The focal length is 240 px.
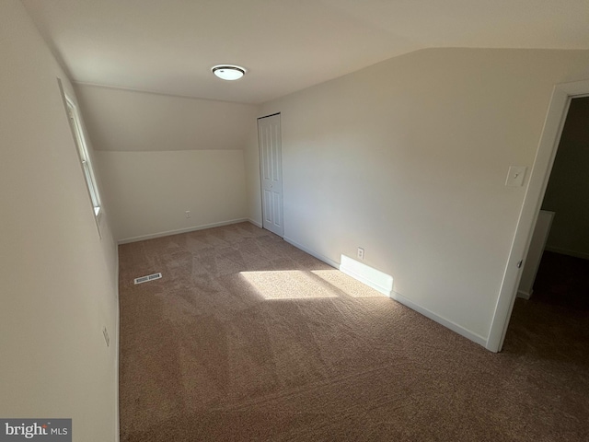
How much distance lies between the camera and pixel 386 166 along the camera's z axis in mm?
2373

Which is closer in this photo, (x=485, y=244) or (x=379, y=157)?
(x=485, y=244)

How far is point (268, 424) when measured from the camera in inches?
55.2

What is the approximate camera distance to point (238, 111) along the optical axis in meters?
4.03

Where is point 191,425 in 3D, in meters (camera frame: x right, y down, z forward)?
(-0.61, 1.21, 1.41)

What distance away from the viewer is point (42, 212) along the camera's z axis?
95cm

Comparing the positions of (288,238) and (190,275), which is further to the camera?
(288,238)

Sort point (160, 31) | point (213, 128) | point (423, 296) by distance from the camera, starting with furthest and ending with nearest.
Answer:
point (213, 128) → point (423, 296) → point (160, 31)

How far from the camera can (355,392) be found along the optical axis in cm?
158

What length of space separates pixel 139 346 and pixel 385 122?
117 inches

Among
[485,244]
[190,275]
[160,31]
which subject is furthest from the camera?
[190,275]

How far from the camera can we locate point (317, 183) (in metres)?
3.24

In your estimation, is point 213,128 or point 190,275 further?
point 213,128

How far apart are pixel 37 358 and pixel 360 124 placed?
9.00 ft

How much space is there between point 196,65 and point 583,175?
500cm

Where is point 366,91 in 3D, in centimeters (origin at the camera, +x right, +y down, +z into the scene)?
(73, -131, 241)

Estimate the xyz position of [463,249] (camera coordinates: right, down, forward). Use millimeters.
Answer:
(1392, 231, 1955)

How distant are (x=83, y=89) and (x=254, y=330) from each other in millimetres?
3355

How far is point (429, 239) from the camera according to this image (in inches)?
85.0

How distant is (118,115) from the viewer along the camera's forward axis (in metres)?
3.24

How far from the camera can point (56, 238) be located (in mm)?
1043

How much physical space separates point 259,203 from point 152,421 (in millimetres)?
3715

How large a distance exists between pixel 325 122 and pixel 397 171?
44.9 inches
